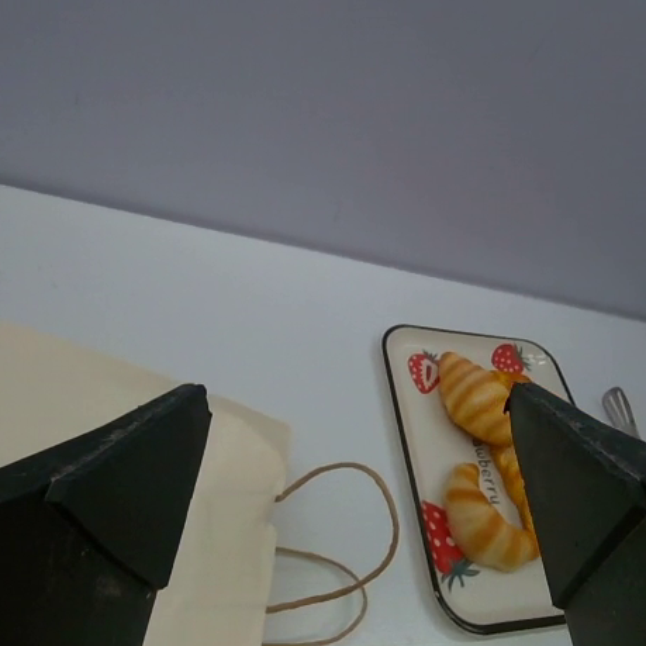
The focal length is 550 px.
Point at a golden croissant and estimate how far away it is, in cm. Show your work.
Position in the image: (486, 538)
Opposite edges: (446, 481), (519, 567)
Size in the image = √((519 - 446)² + (567 - 481)²) = 113 px
Physical size ≈ 10.4 cm
Distance from the camera = focal length × physical size / size in the image = 550 × 10.4 / 113 = 50.6 cm
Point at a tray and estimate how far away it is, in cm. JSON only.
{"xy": [486, 601], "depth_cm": 51.1}
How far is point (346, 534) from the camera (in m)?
0.50
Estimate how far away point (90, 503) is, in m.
0.09
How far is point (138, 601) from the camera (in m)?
0.11
